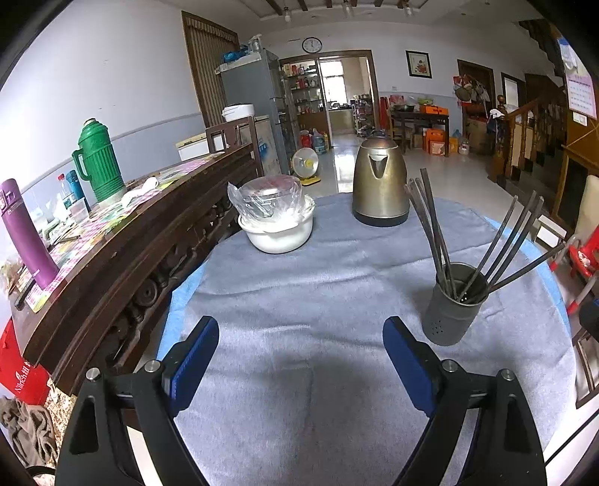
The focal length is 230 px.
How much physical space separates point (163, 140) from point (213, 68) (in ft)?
4.747

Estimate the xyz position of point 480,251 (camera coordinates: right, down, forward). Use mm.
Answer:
(417, -13, 405)

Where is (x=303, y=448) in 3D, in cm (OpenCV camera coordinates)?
(0.6, 22.9, 20.3)

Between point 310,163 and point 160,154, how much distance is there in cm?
158.7

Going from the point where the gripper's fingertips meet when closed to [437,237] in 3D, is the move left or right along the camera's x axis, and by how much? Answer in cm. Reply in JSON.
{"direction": "right", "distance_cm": 15.8}

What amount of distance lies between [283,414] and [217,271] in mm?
352

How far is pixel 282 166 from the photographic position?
2.721m

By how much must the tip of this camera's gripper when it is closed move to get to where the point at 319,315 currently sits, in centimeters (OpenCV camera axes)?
(3.5, 6.2, 23.8)

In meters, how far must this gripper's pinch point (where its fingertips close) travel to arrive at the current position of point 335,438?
0.203

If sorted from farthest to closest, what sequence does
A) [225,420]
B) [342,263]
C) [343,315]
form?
1. [342,263]
2. [343,315]
3. [225,420]

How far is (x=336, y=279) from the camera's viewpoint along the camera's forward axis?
428mm

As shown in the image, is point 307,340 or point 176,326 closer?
point 307,340

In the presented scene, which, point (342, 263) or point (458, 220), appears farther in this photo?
point (458, 220)

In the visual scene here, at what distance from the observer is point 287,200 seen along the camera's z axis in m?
0.456

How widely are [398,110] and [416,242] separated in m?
3.922

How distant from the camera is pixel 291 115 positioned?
3149 millimetres

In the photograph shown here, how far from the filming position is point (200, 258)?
57.3 cm

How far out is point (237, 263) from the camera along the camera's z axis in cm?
52.3

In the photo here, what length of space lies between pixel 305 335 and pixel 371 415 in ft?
0.518

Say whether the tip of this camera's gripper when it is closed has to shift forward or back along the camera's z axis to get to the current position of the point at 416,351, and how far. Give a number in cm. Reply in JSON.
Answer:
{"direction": "back", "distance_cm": 5.3}

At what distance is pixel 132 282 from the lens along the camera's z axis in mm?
352

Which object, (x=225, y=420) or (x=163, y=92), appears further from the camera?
(x=163, y=92)

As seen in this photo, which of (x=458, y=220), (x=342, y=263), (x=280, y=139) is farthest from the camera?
(x=280, y=139)

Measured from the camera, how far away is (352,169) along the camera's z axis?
2.884 metres

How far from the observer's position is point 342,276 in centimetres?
43.2

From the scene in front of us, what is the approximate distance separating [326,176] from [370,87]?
8.229 ft

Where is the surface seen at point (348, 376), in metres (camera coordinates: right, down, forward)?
(0.067, 0.161, 0.274)
